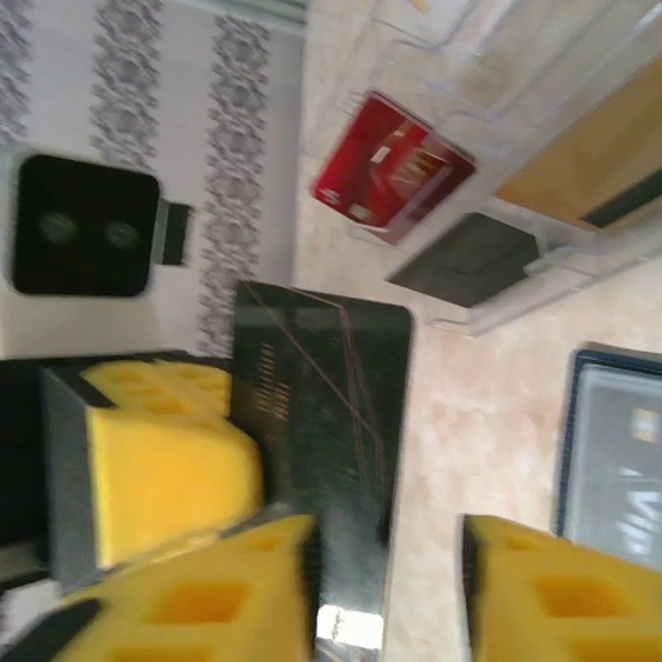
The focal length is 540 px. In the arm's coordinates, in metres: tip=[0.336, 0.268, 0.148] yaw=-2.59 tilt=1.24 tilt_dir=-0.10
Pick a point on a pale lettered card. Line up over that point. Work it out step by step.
Pale lettered card: at (658, 461)
Where the gripper would land: (392, 541)
Offset right in the image ≈ -0.048 m, after correcting for the viewing angle (in raw pixels, the point is right of the landing spot)
Offset up in the image ≈ 0.006 m
Image right, in the arm's axes = (cos(yaw), sin(yaw)) = (cos(-2.59), sin(-2.59)) = (-0.852, -0.524)
Image up, in the arm's axes = (-sin(yaw), cos(yaw)) = (0.524, -0.852)
Move = offset right × image right + offset up × image up = -0.048 × (-0.852, -0.524) + 0.006 × (0.524, -0.852) = (0.044, 0.020) m
Target = tip + move = (0.336, 0.268) + (0.044, 0.020) = (0.380, 0.288) m
Distance to move = √(0.044² + 0.020²) = 0.048 m
Lined up before the move (within 0.02 m)? 0.048 ≥ 0.02, so no
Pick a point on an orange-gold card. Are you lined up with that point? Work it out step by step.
Orange-gold card: at (646, 131)
Where the gripper would land: (392, 541)
Offset right in the image ≈ -0.019 m, after correcting for the viewing angle (in raw pixels, the point is right of the landing spot)
Offset up in the image ≈ 0.107 m
Image right, in the arm's axes = (cos(yaw), sin(yaw)) = (cos(-2.59), sin(-2.59)) = (-0.852, -0.524)
Image up, in the arm's axes = (-sin(yaw), cos(yaw)) = (0.524, -0.852)
Move = offset right × image right + offset up × image up = -0.019 × (-0.852, -0.524) + 0.107 × (0.524, -0.852) = (0.072, -0.081) m
Target = tip + move = (0.336, 0.268) + (0.072, -0.081) = (0.408, 0.187) m
Distance to move = √(0.072² + (-0.081)²) = 0.108 m
Lined up (within 0.02 m)? 0.108 ≥ 0.02, so no
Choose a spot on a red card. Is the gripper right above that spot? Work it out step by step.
Red card: at (392, 159)
Where the gripper would land: (392, 541)
Offset right in the image ≈ -0.119 m
Offset up in the image ≈ 0.137 m
Image right, in the arm's axes = (cos(yaw), sin(yaw)) = (cos(-2.59), sin(-2.59)) = (-0.852, -0.524)
Image up, in the arm's axes = (-sin(yaw), cos(yaw)) = (0.524, -0.852)
Move = offset right × image right + offset up × image up = -0.119 × (-0.852, -0.524) + 0.137 × (0.524, -0.852) = (0.173, -0.054) m
Target = tip + move = (0.336, 0.268) + (0.173, -0.054) = (0.509, 0.214) m
Distance to move = √(0.173² + (-0.054)²) = 0.181 m
Lined up (within 0.02 m)? 0.181 ≥ 0.02, so no
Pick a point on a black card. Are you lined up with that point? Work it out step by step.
Black card: at (323, 400)
Where the gripper would land: (392, 541)
Offset right in the image ≈ -0.009 m
Offset up in the image ≈ 0.024 m
Image right, in the arm's axes = (cos(yaw), sin(yaw)) = (cos(-2.59), sin(-2.59)) = (-0.852, -0.524)
Image up, in the arm's axes = (-sin(yaw), cos(yaw)) = (0.524, -0.852)
Move = offset right × image right + offset up × image up = -0.009 × (-0.852, -0.524) + 0.024 × (0.524, -0.852) = (0.020, -0.016) m
Target = tip + move = (0.336, 0.268) + (0.020, -0.016) = (0.356, 0.252) m
Distance to move = √(0.020² + (-0.016)²) = 0.026 m
Lined up (within 0.02 m)? 0.026 ≥ 0.02, so no
